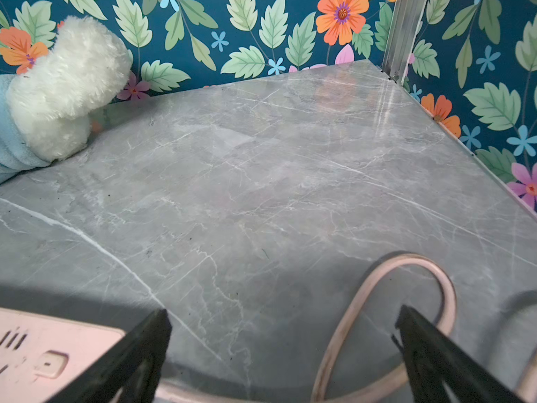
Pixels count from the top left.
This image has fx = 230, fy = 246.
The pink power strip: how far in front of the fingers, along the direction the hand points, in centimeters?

1.8

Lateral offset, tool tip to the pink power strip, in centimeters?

left by 15.9

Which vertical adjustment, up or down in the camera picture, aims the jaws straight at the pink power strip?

down

